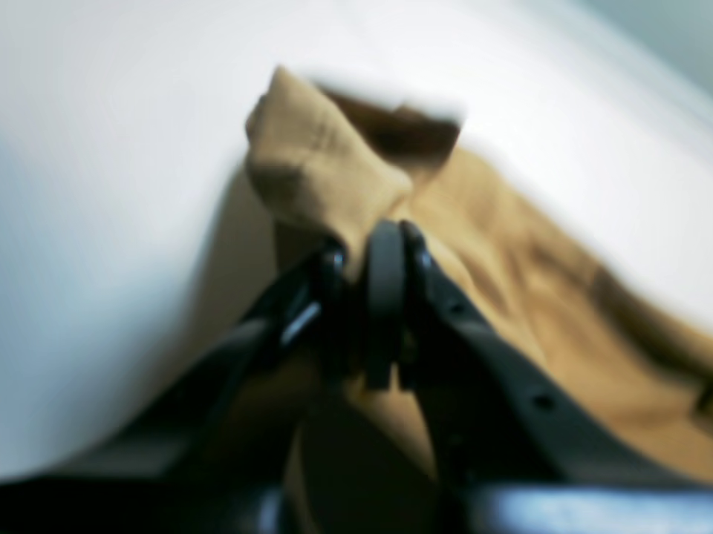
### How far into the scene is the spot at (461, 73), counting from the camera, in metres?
The spot at (461, 73) sits about 0.394 m away.

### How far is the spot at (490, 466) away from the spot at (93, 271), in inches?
Best guess: 9.5 in.

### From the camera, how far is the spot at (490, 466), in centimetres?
Depth: 6.3 cm.

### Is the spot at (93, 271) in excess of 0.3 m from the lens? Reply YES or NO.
NO.

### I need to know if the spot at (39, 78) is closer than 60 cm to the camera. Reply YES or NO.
YES.

